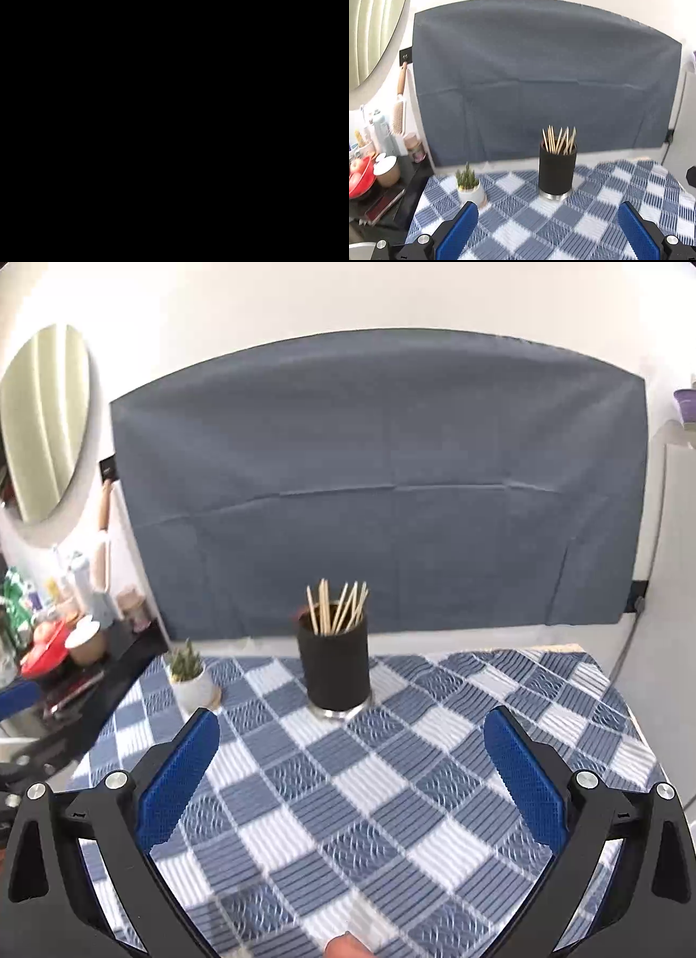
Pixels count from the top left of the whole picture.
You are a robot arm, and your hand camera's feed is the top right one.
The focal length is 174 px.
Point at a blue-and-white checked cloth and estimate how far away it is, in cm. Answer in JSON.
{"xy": [576, 241], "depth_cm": 39.3}
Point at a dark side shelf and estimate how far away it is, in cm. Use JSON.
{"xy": [405, 173], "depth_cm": 46.1}
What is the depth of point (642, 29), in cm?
50.2
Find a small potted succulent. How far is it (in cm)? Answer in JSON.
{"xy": [469, 186], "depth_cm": 44.3}
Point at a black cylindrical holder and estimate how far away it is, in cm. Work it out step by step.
Location: (557, 172)
Endpoints: (539, 170), (573, 171)
Size in pixels = √((573 − 539)² + (171 − 170)²) = 34 px
Real size ≈ 10.0 cm
Distance = focal length × real size / size in pixels = 174 × 10.0 / 34 = 51.2 cm
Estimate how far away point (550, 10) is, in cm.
42.5
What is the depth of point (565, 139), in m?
0.53
